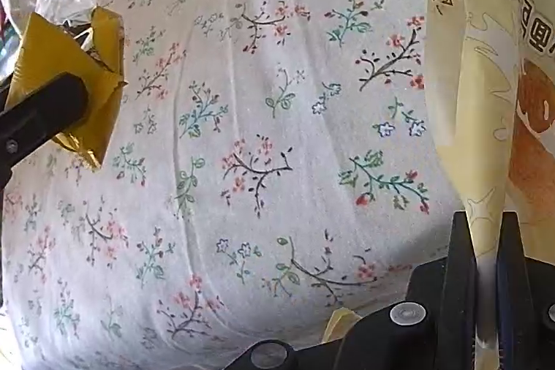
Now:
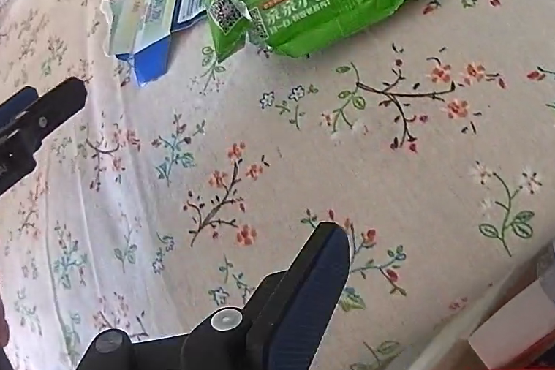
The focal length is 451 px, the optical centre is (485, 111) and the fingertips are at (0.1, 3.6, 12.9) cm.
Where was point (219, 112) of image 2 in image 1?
out of view
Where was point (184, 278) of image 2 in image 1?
[348, 117]
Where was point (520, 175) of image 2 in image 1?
out of view
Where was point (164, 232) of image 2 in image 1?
[330, 80]
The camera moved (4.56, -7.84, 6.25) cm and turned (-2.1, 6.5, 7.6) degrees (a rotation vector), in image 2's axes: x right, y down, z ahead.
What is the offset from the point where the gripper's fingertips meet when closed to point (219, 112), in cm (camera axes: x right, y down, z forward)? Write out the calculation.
In image 1: out of view, so can't triangulate
Depth by eye ≈ 21.6 cm
Right of the camera ≈ -14.6 cm
Down from the camera ≈ 0.1 cm
From the fingertips = (right, down, depth) - fingertips = (-14.6, 0.1, 21.6) - (0.1, 3.6, 12.9) = (-14.7, -3.5, 8.7) cm
If I closed now, would that point be between the fingertips? no
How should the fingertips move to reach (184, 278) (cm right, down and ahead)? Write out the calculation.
In image 1: (348, 117)
Lens distortion: too large to triangulate
Depth by eye ≈ 18.0 cm
Right of the camera ≈ -15.3 cm
Down from the camera ≈ 8.5 cm
From the fingertips = (right, down, depth) - fingertips = (-15.3, 8.5, 18.0) - (0.1, 3.6, 12.9) = (-15.4, 4.9, 5.1) cm
If I closed now, would that point be between the fingertips? no
